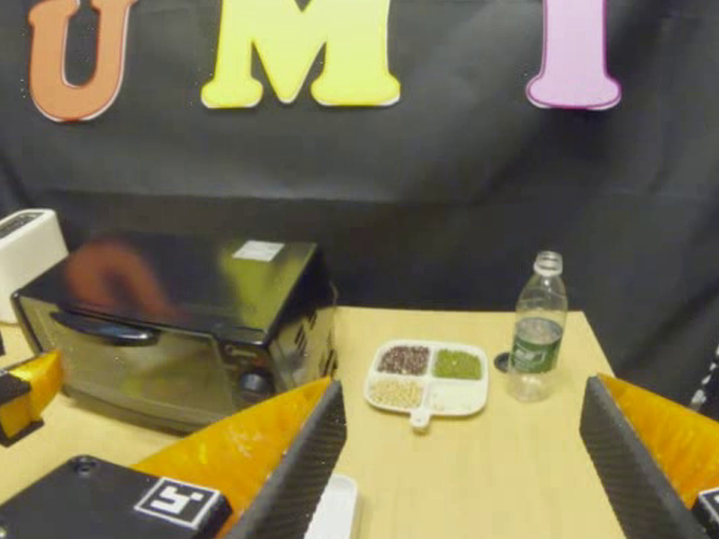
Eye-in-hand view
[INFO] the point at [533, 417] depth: 22.0 inches
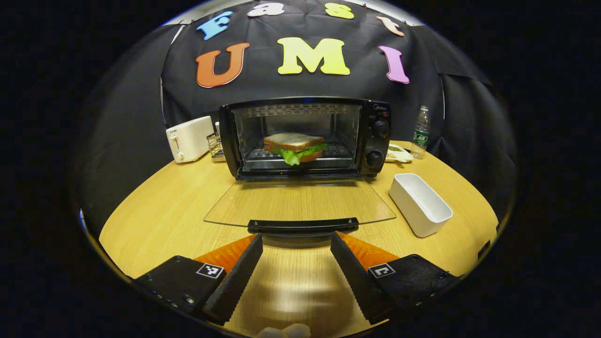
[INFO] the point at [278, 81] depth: 20.7 inches
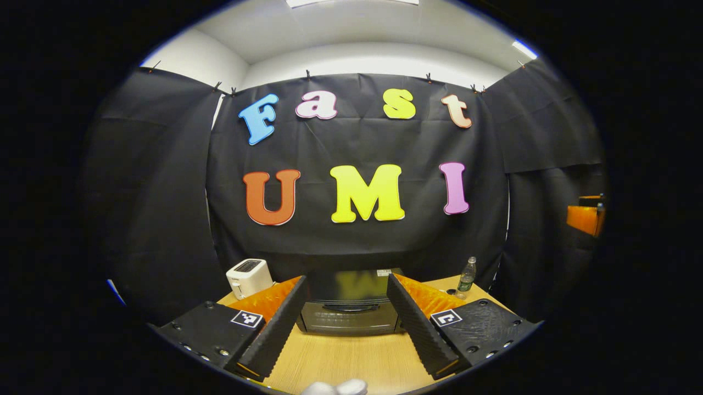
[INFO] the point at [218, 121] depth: 28.3 inches
